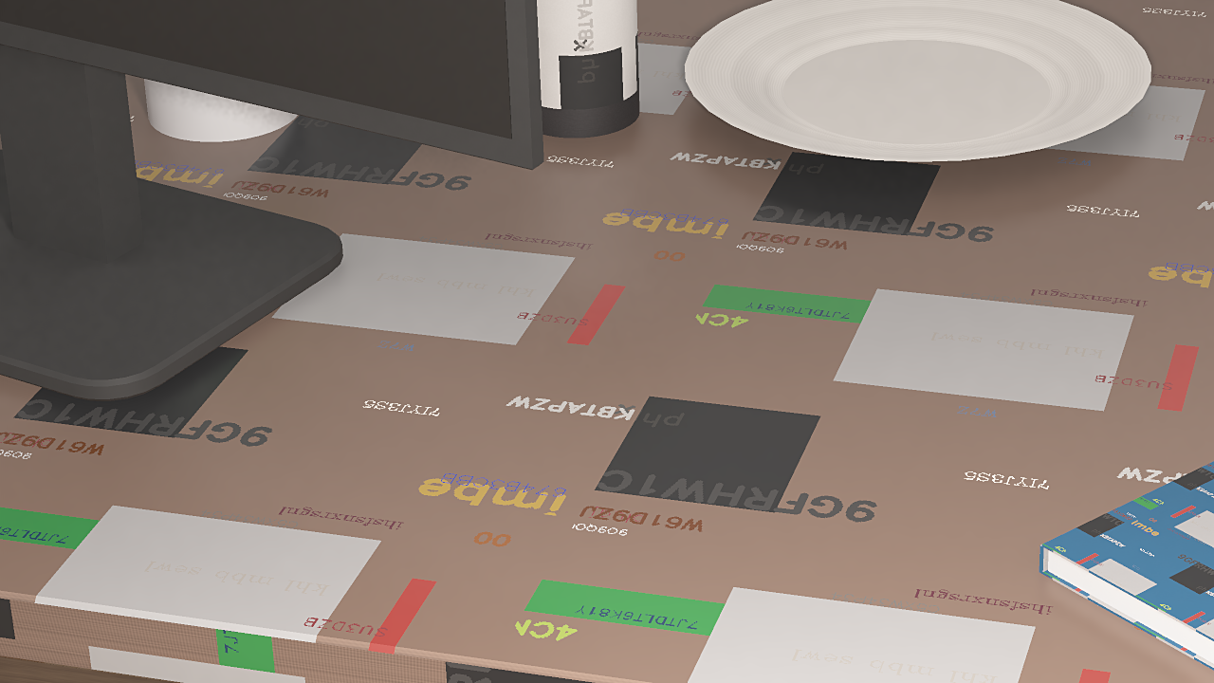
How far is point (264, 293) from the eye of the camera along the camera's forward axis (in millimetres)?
1329

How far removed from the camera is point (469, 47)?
1.182m

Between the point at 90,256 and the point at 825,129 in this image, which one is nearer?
the point at 90,256

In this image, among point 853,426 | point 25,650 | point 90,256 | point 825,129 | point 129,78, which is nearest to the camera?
point 25,650

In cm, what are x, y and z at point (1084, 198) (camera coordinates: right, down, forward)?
(21.9, -6.5, 141.0)

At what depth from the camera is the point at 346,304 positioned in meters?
1.339

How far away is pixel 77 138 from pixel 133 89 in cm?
22.7

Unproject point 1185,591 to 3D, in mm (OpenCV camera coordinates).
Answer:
(205, 89, 1091)

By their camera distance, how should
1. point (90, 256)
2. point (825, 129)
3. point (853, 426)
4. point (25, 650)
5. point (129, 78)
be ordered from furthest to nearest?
point (129, 78) → point (825, 129) → point (90, 256) → point (853, 426) → point (25, 650)

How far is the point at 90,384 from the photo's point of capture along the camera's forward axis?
4.144 feet

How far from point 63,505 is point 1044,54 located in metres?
0.593

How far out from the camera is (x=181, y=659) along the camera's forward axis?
1128 mm

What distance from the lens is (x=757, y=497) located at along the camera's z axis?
3.880ft

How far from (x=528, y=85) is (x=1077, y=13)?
1.577ft

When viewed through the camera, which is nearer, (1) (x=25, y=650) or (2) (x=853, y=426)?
(1) (x=25, y=650)

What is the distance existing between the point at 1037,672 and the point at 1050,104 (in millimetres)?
486

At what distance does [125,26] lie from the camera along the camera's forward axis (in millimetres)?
1278

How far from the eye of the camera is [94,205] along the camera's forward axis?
4.425 ft

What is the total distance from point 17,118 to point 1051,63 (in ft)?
1.695

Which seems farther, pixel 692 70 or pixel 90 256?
pixel 692 70

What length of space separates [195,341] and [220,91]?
0.107m

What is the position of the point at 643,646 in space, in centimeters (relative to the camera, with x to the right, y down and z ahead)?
(1.3, 10.8, 109.3)

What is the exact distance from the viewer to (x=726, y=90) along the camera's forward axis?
1502mm
